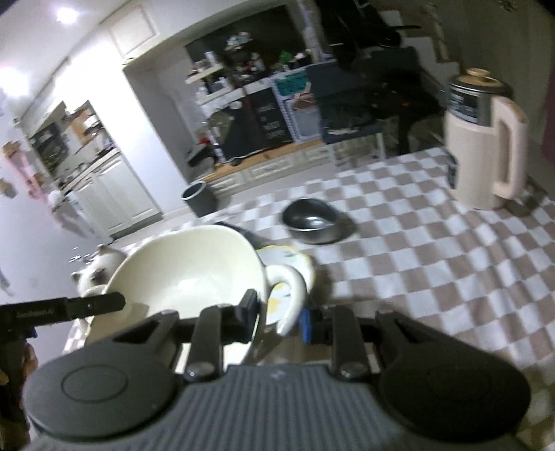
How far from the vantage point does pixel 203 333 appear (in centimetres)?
7.4

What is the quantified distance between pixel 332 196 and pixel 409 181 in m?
0.170

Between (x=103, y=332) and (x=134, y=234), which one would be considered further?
(x=134, y=234)

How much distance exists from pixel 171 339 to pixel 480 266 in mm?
395

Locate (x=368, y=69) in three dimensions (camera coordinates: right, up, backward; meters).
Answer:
(0.650, 1.193, -1.482)

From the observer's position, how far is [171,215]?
7.906 feet

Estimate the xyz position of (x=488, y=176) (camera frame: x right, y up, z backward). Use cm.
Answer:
(35.7, 10.1, -31.9)

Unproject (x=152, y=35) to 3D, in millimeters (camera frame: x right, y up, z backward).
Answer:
(-933, 1491, -1301)

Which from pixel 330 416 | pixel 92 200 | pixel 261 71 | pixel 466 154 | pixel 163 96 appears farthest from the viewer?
pixel 92 200

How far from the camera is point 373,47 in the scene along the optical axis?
4.597 feet

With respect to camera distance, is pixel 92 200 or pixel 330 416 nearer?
pixel 330 416

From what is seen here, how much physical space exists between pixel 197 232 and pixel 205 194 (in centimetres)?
202.3

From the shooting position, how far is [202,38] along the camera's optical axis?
169.5cm

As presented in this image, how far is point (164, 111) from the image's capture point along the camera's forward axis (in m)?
2.005

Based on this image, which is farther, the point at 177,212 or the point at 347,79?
the point at 177,212

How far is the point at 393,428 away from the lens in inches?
1.39

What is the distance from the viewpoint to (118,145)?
1.902 meters

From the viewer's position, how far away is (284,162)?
2.128 m

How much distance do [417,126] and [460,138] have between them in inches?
63.61

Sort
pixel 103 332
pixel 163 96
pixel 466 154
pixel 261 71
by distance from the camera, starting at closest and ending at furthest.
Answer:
pixel 103 332 → pixel 466 154 → pixel 261 71 → pixel 163 96

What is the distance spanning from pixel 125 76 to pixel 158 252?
2149 millimetres

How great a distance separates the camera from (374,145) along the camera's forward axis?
6.013ft

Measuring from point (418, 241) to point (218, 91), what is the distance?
1.969 metres
